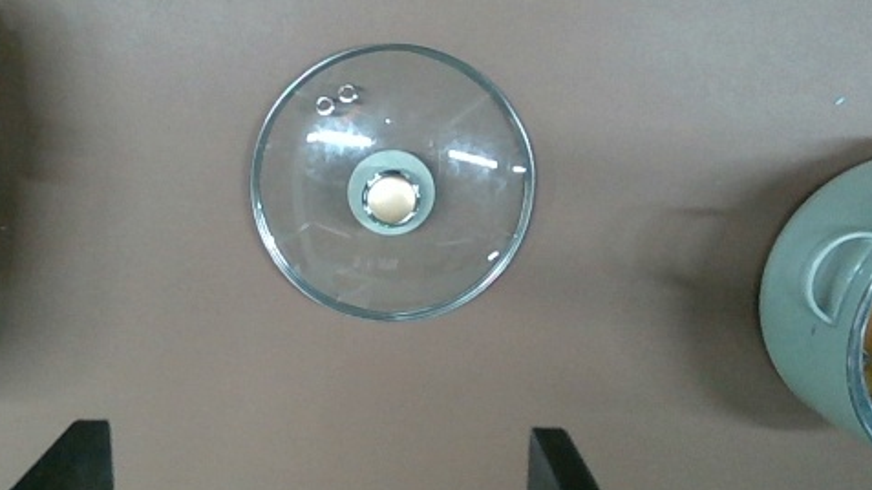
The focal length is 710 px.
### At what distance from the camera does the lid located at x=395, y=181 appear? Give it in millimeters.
556 mm, roughly.

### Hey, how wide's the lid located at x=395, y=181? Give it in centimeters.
roughly 23.9 cm

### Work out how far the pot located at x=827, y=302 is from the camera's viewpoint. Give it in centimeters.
50.6 cm from the camera.

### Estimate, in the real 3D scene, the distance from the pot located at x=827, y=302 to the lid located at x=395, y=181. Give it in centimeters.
Around 32.5 cm.

